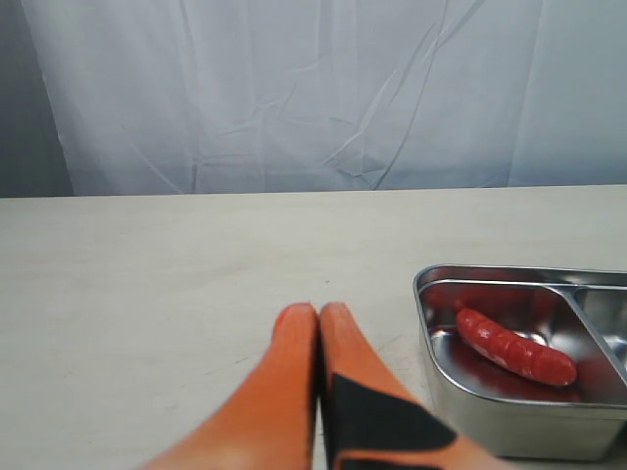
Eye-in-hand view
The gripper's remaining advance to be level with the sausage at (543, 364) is 206 millimeters.
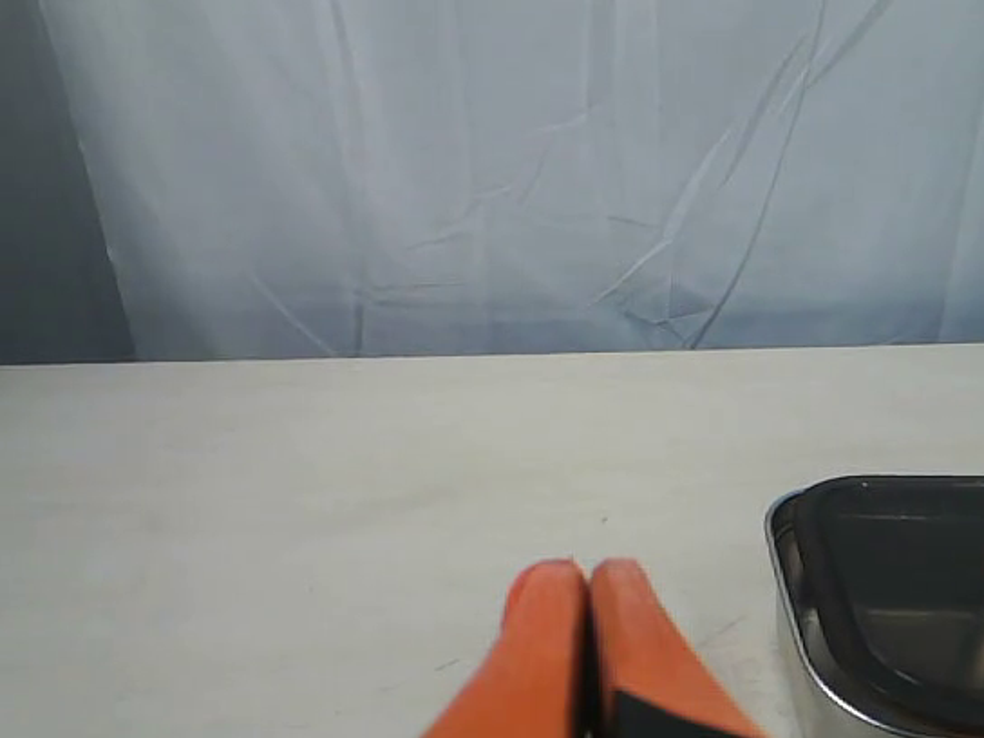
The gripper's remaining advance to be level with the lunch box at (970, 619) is 174 millimeters.
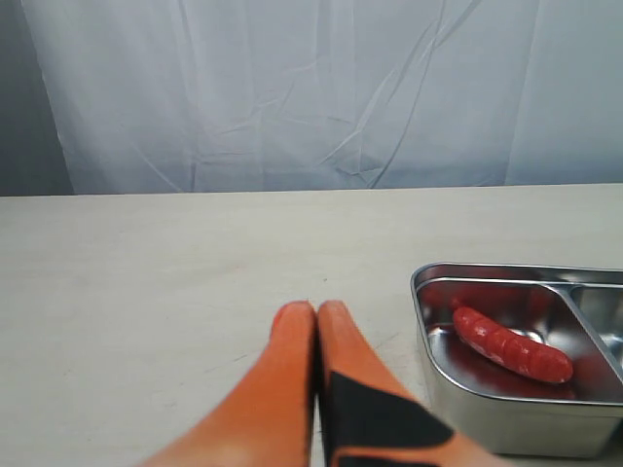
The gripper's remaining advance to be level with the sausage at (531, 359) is 209 millimeters.
